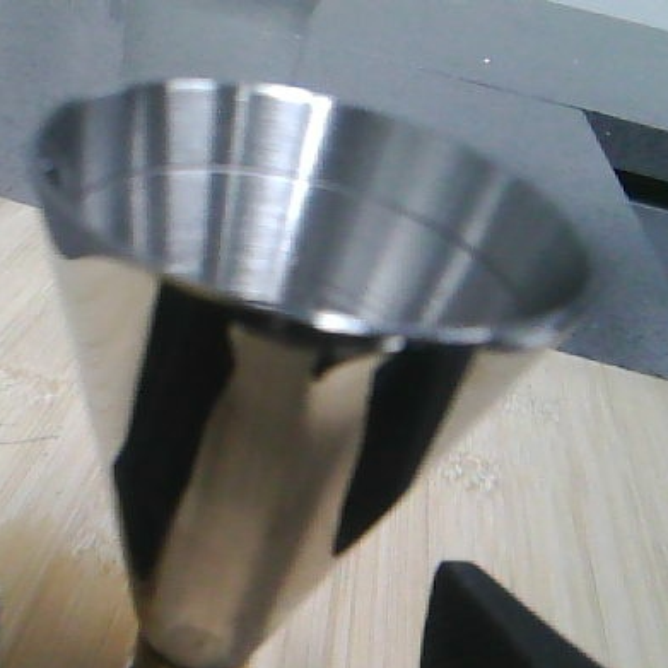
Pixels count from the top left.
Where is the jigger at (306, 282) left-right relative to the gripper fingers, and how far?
Right 1.0 cm.
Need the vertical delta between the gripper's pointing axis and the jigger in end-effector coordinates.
Up 5.0 cm.
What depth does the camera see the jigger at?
About 8.9 cm.
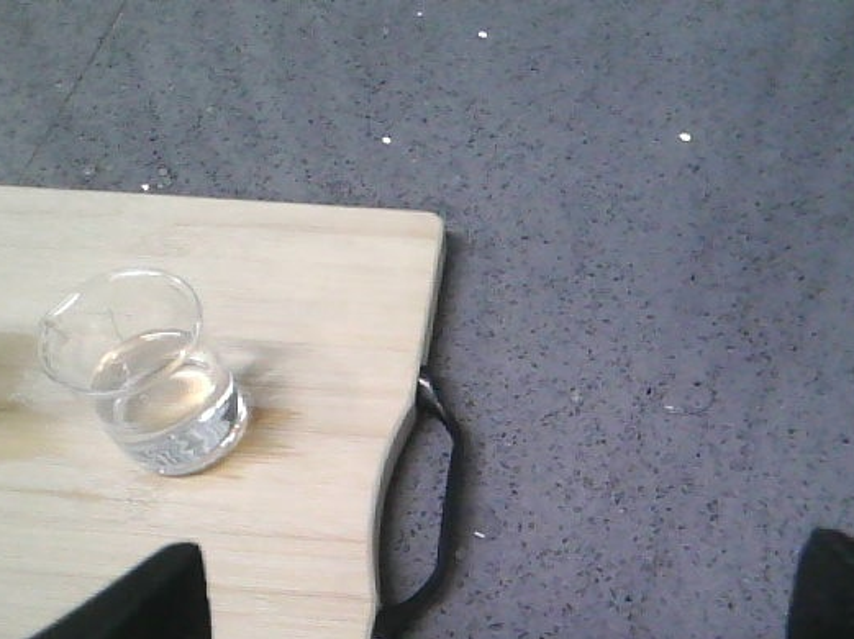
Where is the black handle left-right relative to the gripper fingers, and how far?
Left 3.7 cm.
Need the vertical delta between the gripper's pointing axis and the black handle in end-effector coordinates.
Down 9.7 cm.
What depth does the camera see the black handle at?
About 26.5 cm.
